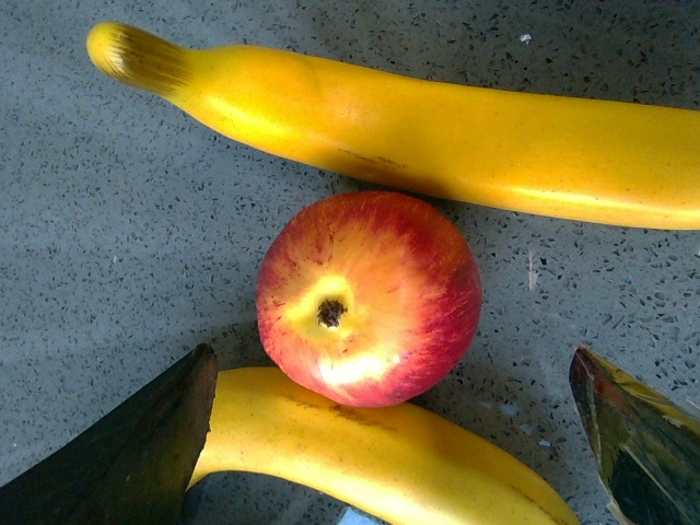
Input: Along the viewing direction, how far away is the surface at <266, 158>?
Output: approx. 20.5 cm
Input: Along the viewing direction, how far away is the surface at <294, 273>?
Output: approx. 12.7 cm
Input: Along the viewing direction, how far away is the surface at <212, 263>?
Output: approx. 21.3 cm
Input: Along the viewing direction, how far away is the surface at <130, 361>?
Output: approx. 22.7 cm
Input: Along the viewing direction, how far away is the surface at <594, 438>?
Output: approx. 9.0 cm
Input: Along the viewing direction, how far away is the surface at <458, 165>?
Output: approx. 14.4 cm
